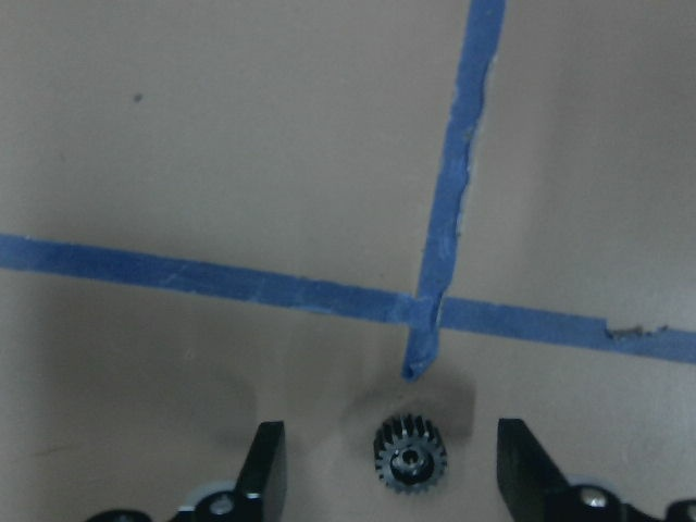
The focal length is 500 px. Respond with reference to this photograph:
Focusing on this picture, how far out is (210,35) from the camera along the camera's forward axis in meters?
0.141

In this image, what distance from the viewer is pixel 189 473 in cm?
16.2

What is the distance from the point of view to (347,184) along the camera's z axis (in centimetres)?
14.8

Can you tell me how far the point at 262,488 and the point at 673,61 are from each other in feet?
0.523

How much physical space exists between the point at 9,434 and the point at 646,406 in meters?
0.203

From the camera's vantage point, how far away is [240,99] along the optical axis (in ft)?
0.471

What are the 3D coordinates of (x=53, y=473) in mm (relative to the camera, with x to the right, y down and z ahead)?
(-96, 68, 162)

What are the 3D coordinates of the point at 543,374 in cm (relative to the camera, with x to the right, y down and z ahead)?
(6.0, 3.5, 15.8)

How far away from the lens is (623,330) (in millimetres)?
156

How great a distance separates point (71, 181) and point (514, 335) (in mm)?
140

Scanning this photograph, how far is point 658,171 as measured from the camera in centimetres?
14.8

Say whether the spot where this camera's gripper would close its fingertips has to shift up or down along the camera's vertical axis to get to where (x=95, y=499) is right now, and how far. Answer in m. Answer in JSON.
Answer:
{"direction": "down", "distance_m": 0.020}

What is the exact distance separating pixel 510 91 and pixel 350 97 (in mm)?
46

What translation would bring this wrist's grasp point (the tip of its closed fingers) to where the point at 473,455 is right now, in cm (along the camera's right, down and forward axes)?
(2.7, 0.5, 0.2)

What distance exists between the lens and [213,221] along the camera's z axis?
0.149m

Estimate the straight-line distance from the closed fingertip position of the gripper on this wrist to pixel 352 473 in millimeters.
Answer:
16

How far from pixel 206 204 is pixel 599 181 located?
0.381 feet

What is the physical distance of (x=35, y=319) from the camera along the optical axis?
0.503 feet

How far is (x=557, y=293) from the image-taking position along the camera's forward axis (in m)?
0.154

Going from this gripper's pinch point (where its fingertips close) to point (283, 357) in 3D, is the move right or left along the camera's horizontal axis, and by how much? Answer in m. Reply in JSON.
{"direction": "left", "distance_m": 0.033}

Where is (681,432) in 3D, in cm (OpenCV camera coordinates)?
(10.7, 5.5, 16.2)

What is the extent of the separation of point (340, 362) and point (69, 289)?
3.35 inches
